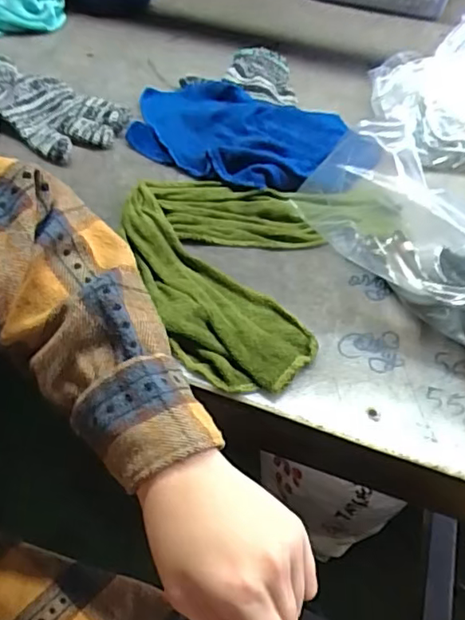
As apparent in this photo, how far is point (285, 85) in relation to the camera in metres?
0.744

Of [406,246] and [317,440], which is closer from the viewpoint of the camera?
[317,440]

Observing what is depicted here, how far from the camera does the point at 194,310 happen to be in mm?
437

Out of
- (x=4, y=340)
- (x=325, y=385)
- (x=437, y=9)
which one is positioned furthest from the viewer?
(x=437, y=9)

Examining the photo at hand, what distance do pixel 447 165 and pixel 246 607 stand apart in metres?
0.543

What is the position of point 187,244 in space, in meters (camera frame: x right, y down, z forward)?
(-0.041, -0.059, 0.519)

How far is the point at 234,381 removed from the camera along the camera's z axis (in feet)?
1.356

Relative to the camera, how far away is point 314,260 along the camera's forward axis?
1.730 ft

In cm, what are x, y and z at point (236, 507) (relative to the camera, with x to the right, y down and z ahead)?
(0.2, 11.1, 31.7)

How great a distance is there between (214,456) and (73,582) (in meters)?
0.264

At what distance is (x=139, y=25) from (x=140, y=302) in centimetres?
66.5

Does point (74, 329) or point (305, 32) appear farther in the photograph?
point (305, 32)

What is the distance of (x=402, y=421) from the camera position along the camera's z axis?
0.414 meters

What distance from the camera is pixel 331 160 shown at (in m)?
0.512

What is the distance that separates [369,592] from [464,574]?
672 mm

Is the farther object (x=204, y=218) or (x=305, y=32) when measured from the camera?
(x=305, y=32)

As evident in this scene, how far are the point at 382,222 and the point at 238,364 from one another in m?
0.231

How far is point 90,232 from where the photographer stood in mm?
424

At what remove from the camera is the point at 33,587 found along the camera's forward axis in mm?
492

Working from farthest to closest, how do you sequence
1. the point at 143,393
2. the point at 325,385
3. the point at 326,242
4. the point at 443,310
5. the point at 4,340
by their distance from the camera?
the point at 326,242
the point at 443,310
the point at 325,385
the point at 4,340
the point at 143,393

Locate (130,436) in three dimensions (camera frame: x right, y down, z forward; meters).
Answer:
(-0.061, 0.075, 0.333)

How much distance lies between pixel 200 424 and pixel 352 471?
0.459 feet

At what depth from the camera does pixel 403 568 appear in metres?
1.151
